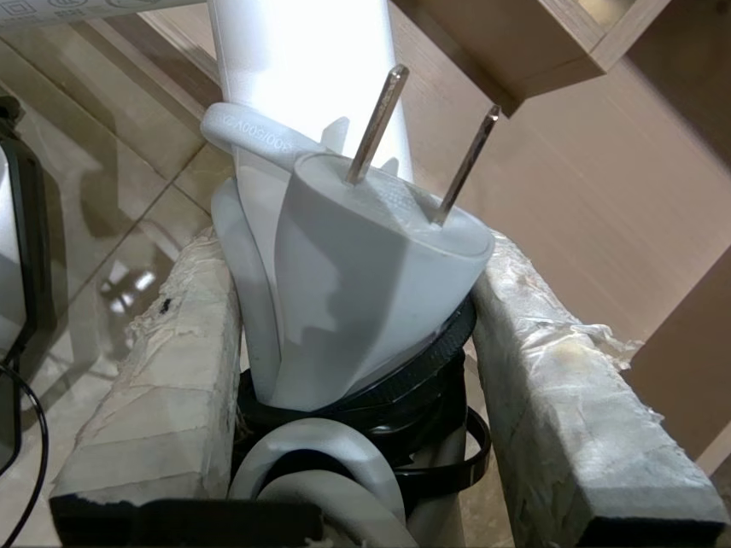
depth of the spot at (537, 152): 48.6 cm.
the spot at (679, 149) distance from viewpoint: 51.6 cm.
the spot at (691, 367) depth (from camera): 49.8 cm.
